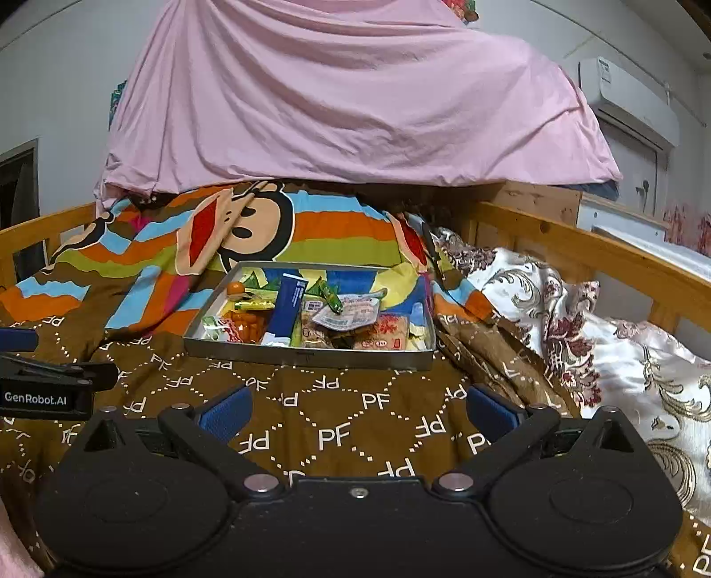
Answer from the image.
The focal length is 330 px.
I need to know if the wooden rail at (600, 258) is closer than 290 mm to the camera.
Nope
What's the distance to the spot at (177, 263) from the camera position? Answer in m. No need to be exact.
Looks like 0.58 m.
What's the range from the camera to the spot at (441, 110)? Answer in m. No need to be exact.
Somewhere near 0.72 m.
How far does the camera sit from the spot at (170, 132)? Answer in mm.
829 mm or so.
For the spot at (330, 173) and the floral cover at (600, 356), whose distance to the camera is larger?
the spot at (330, 173)
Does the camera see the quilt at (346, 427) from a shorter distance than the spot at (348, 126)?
Yep
